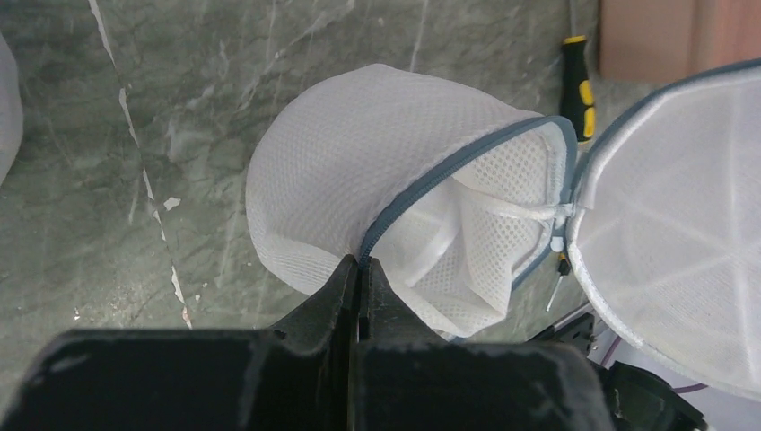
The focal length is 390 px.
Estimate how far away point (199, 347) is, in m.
0.03
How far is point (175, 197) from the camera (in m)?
0.22
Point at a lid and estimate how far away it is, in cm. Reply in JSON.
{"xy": [664, 224], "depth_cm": 18.7}
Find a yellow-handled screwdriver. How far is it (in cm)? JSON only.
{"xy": [577, 99], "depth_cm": 37.4}
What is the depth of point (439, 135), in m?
0.15
